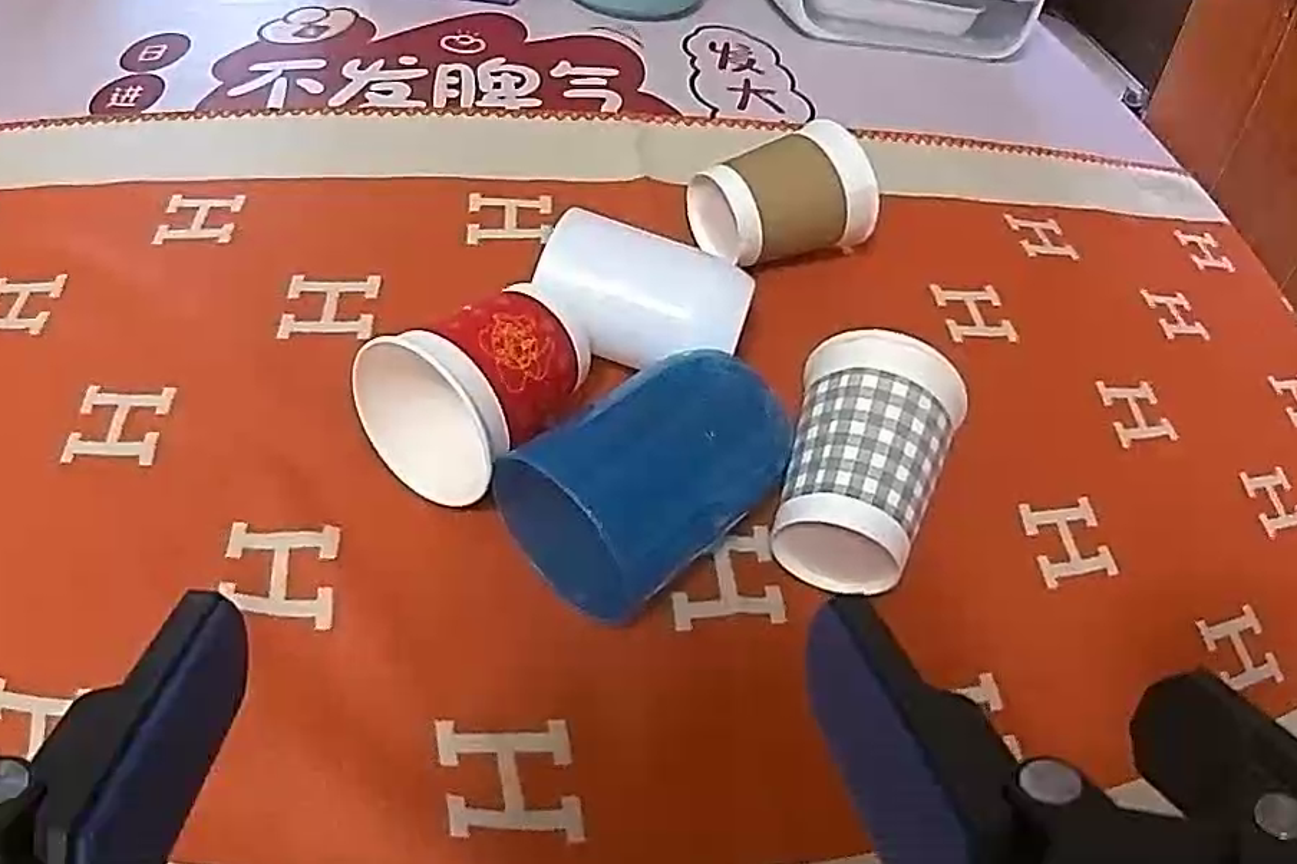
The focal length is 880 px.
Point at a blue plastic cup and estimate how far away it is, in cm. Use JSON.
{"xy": [611, 500], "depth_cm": 30.1}
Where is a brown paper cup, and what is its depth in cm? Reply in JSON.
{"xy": [804, 190], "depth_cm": 44.4}
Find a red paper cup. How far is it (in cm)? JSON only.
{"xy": [445, 396], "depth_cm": 33.9}
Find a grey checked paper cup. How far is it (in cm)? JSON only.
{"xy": [883, 409], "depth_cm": 32.6}
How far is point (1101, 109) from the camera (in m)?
0.683
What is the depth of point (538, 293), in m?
0.377
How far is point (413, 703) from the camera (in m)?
0.301
